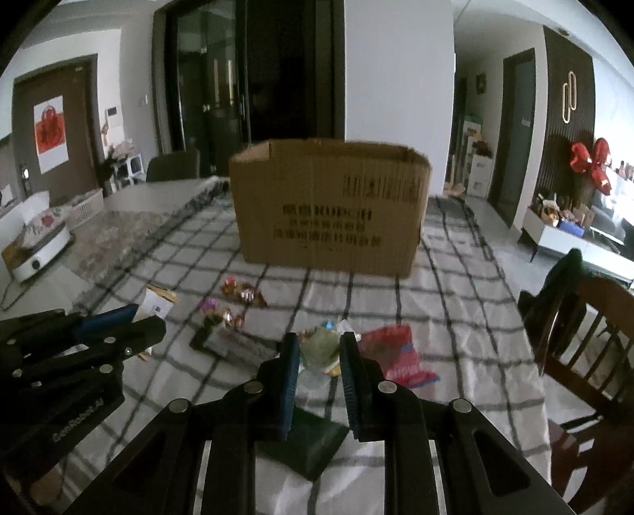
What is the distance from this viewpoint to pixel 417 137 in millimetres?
1199

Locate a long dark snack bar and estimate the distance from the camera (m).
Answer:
[218, 342], 0.214 m

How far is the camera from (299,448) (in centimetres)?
14.2

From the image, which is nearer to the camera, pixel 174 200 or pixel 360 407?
pixel 360 407

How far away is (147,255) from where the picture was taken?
0.390 meters

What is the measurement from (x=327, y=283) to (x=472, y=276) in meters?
0.213

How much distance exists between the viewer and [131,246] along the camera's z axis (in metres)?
0.424

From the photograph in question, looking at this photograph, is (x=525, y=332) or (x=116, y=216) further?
(x=116, y=216)

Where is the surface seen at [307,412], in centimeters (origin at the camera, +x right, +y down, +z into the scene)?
(-0.8, 11.9, 16.7)

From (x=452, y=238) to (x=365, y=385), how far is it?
0.417 metres

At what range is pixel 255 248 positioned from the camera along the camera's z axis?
13.16 inches

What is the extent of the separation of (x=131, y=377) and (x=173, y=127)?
215.4 centimetres

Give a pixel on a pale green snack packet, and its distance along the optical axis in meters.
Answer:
(322, 348), 0.121 meters

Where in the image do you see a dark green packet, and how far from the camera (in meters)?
(311, 443), 0.145 meters

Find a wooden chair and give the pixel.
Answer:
(592, 337)

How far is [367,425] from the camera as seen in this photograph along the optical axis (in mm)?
59

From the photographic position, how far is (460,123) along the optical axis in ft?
9.984

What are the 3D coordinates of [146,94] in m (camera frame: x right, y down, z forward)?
(-1.442, -1.418, 1.417)

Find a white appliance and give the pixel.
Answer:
(42,247)

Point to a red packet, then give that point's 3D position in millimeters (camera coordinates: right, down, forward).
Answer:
[391, 352], at (65, 83, 203)

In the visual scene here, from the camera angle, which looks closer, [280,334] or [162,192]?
[280,334]

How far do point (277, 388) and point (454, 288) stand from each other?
29.8 cm

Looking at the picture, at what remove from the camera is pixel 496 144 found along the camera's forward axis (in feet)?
8.083
